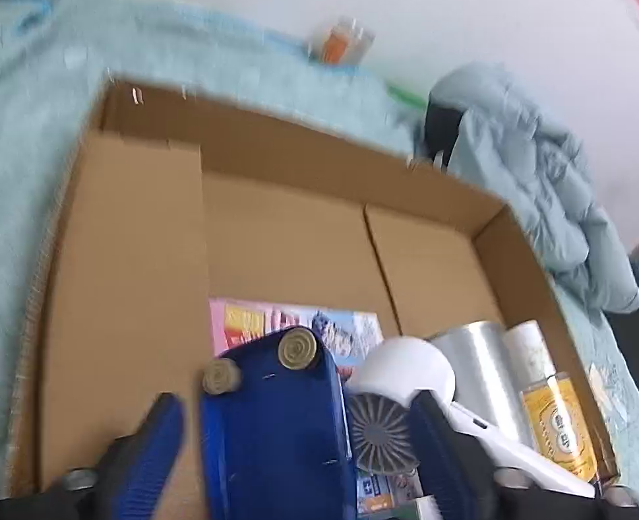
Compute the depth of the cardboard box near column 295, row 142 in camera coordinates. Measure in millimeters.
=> 336 millimeters.
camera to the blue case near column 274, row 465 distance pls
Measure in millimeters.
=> 131 millimeters.
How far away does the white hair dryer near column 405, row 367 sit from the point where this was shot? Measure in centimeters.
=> 19.4 centimeters.
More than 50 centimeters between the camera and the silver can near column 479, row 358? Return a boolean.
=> False
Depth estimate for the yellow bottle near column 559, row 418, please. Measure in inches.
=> 9.6 inches.
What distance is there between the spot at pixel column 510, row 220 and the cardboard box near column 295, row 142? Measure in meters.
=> 0.279 meters.
